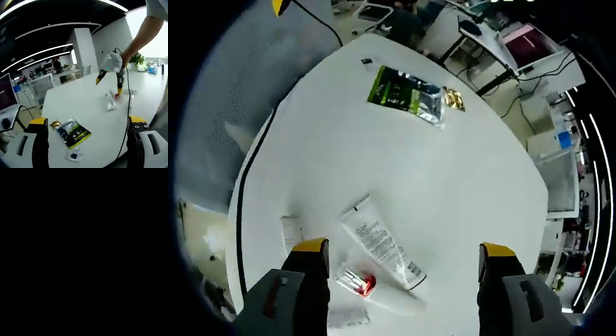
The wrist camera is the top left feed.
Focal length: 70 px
Along the camera's viewing axis, the packet at (74,133) is 0.27 m out.
Depth-wise, of the point at (87,83) and the point at (125,92), the nearer is the point at (125,92).
The camera sees the point at (87,54) at a depth of 2.98 m.
The z-distance from the camera to the point at (75,127) is 0.30 m.
Measured from the camera, the point at (69,72) is 2.85 m away.
Between the point at (54,80) and the point at (72,32), the one lying at greater depth is the point at (72,32).
